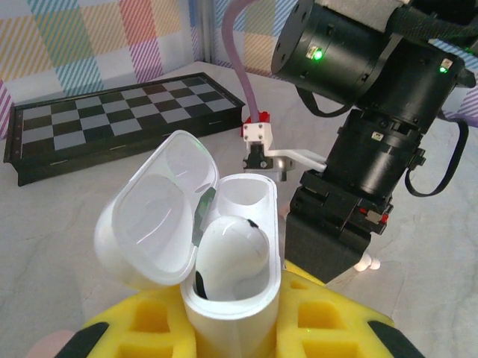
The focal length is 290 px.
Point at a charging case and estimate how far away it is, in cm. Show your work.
Pixel: (145, 233)
Opposite edges: (130, 180), (278, 293)
Size in the image = sqrt((278 - 130)**2 + (293 - 180)**2) = 186 px
Real size ~ 3.9 cm
Depth = focal length * real size / size in the image = 290 * 3.9 / 186 = 6.1 cm
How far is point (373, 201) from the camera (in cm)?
19.7
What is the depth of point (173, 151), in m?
0.085
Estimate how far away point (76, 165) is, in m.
0.418
